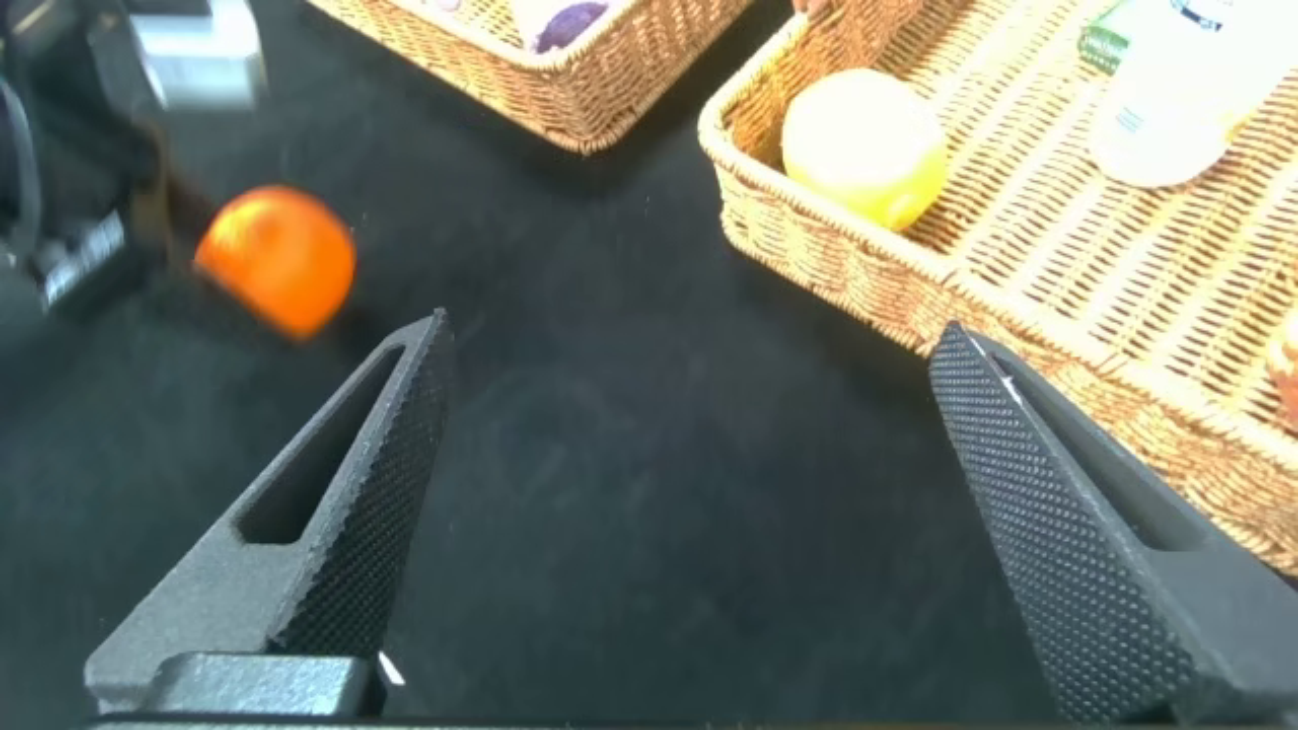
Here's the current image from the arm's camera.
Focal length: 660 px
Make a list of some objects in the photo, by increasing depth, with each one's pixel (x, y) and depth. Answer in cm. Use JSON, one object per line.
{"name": "white plastic bottle", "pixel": [1185, 84], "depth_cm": 24.0}
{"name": "wicker basket", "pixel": [1157, 313], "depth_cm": 26.7}
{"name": "yellow ball", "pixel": [864, 140], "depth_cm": 27.5}
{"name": "wicker basket", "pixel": [585, 96], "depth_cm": 36.3}

